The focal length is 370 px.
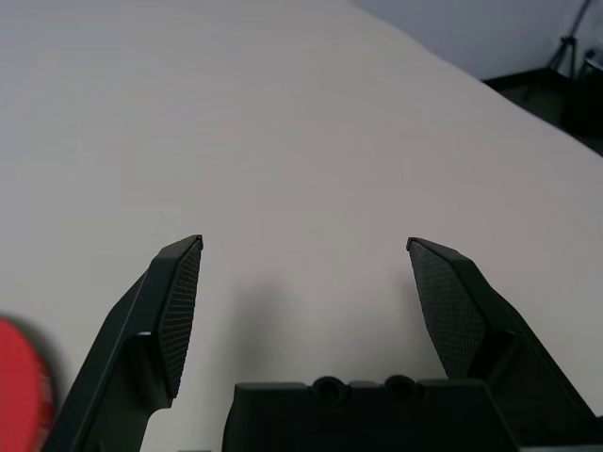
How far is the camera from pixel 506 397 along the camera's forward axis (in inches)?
3.41

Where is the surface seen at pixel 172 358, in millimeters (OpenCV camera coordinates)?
(-30, 32, 90)

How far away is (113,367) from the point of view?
0.236 feet

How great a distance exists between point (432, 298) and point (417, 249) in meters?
0.018

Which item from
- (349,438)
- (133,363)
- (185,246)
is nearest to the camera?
(349,438)

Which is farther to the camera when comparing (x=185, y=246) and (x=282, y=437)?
(x=185, y=246)

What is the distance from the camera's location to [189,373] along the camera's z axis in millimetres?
163

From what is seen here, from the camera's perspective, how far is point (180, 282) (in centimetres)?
10.0

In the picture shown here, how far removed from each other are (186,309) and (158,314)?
0.022 m

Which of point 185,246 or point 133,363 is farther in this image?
point 185,246

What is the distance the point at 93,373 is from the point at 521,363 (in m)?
0.090

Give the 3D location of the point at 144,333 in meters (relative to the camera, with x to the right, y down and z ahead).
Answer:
(-0.033, 0.023, 0.079)

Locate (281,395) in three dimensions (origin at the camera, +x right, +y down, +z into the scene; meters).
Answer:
(-0.003, 0.029, 0.063)

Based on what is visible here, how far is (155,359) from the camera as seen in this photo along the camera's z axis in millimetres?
83

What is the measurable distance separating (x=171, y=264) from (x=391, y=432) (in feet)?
0.225

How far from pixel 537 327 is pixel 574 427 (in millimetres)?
130

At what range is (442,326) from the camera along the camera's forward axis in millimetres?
108

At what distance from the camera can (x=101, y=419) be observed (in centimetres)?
6.5

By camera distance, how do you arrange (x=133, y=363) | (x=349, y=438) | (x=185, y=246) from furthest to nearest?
(x=185, y=246), (x=133, y=363), (x=349, y=438)

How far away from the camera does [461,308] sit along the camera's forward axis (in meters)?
0.097

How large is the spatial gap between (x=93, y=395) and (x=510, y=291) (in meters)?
0.193

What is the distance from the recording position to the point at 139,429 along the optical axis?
8.3 centimetres

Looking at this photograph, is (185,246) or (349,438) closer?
(349,438)
